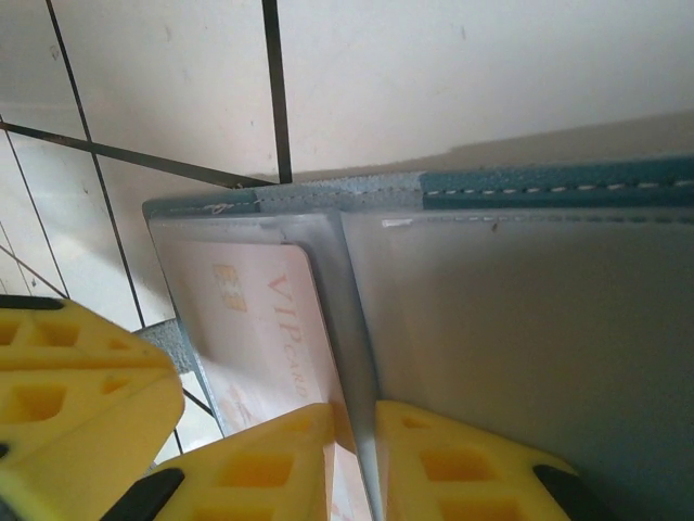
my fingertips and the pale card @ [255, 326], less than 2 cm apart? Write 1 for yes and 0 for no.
0
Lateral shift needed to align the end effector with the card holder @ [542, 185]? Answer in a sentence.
The off-center distance of the card holder @ [542, 185] from the gripper centerline is 2.3 cm to the right.
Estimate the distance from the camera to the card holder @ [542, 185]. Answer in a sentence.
The distance from the camera to the card holder @ [542, 185] is 5.5 cm.
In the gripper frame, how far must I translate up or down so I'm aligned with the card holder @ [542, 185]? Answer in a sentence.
According to the wrist camera, the card holder @ [542, 185] sits relative to the claw's center line at 5.7 cm up.
